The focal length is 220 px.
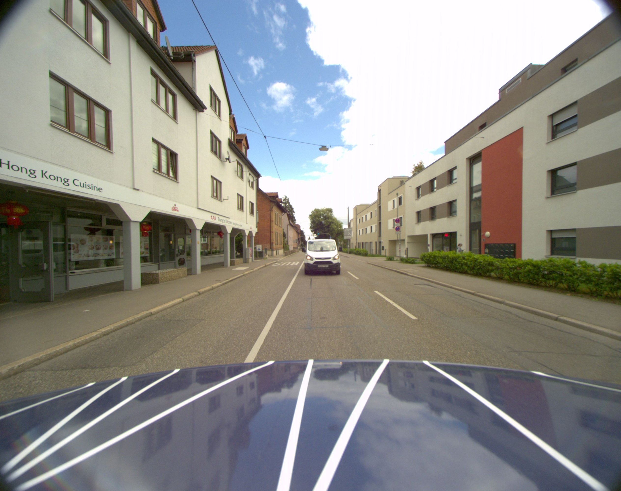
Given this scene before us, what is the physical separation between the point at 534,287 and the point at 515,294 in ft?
3.62

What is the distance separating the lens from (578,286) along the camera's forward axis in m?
6.43

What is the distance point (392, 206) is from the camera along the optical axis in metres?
33.9

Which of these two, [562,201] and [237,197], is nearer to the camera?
[562,201]

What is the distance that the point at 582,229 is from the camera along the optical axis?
32.4ft

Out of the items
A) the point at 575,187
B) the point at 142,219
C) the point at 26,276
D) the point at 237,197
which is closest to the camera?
the point at 26,276

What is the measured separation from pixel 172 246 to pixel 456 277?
16588 millimetres

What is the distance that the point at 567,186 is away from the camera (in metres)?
10.9

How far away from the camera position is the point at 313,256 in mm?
12192

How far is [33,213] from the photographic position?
24.7 ft

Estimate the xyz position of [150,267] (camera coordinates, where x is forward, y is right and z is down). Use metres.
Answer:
(11.87, -8.53, 1.16)

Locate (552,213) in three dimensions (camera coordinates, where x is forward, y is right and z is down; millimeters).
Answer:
(11107, 12085, -1581)

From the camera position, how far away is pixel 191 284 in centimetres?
994

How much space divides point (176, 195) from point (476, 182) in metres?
20.3

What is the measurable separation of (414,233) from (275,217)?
20.5 metres

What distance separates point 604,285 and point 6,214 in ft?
51.1

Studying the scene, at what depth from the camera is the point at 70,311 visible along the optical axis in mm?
5785

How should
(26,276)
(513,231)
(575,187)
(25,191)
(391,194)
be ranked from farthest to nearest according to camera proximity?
(391,194)
(513,231)
(575,187)
(26,276)
(25,191)

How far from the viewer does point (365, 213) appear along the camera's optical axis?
51237 mm

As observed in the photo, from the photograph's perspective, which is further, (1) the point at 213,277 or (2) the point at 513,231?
(2) the point at 513,231

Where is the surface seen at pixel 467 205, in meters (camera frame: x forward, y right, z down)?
(17.31, 12.21, -3.12)

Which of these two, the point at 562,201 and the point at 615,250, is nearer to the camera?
the point at 615,250

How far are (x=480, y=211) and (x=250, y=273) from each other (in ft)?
58.4
